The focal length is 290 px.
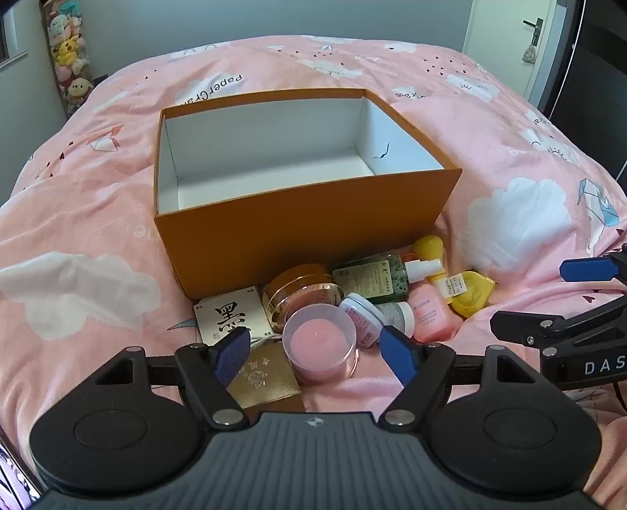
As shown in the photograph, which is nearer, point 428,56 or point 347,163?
point 347,163

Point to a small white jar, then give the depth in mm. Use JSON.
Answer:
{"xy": [363, 317], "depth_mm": 241}

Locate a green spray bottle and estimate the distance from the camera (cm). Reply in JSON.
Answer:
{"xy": [371, 278], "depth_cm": 29.0}

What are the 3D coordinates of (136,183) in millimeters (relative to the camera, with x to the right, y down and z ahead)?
(-232, -105, 320)

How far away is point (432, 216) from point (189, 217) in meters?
0.256

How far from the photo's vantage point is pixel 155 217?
0.599 feet

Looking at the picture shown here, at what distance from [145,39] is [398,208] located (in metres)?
2.133

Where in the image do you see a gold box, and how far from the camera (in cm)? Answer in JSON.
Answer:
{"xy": [263, 380], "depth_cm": 20.5}

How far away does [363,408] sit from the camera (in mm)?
213

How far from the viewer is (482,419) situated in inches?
2.12

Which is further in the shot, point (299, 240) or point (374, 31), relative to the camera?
point (374, 31)

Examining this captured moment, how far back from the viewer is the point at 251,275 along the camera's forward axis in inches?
10.80

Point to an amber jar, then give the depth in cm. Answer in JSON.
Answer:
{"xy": [301, 293], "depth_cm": 25.0}

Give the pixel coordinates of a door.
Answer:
(536, 40)

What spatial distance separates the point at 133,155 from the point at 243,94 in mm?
203

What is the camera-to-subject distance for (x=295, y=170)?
1.357 feet

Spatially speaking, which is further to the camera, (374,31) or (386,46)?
(374,31)

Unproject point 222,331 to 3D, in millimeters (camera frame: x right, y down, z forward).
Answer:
(-84, 61, 254)

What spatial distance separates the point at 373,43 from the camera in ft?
3.256

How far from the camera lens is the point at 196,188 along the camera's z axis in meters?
0.372

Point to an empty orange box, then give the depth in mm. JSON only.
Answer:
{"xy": [298, 220], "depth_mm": 241}

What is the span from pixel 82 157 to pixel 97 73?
1.874m

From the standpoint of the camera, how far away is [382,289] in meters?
0.282
